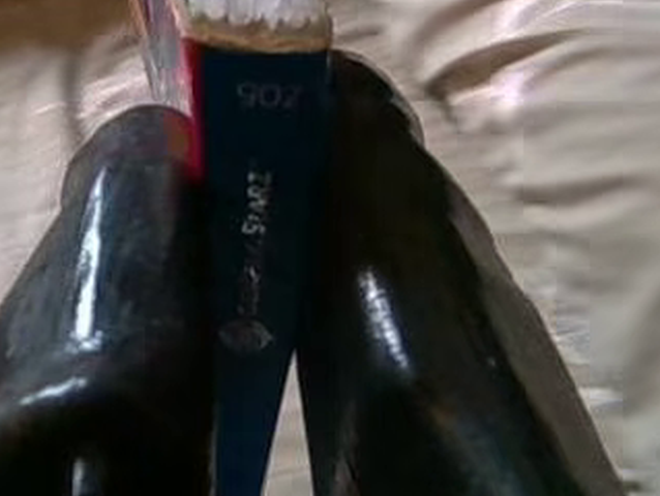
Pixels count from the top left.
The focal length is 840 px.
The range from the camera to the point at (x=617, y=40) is 43.9 cm.
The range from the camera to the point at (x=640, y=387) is 39.2 cm.
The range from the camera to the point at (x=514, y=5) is 48.1 cm.
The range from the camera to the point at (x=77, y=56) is 64.7 cm.
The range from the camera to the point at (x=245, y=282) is 7.9 cm.
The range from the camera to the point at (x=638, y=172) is 40.2 cm.
